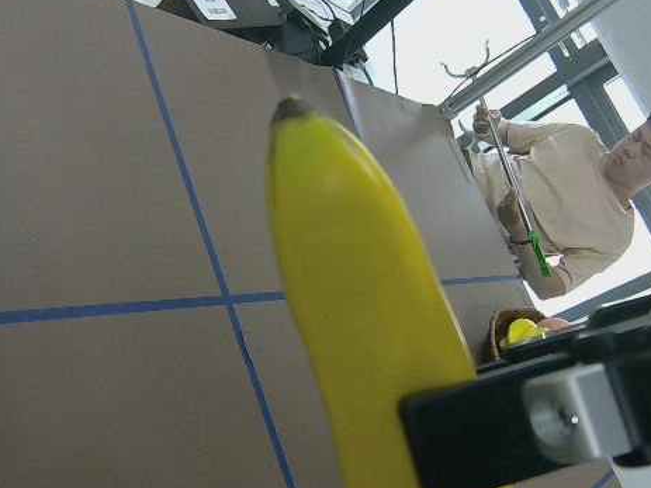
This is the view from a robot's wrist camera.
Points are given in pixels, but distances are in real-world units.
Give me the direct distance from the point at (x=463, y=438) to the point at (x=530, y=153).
2.149 m
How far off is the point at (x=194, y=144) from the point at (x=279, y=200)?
0.621 m
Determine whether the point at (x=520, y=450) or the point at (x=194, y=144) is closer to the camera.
the point at (x=520, y=450)
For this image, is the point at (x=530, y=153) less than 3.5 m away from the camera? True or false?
true
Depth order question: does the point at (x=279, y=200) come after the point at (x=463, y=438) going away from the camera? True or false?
true
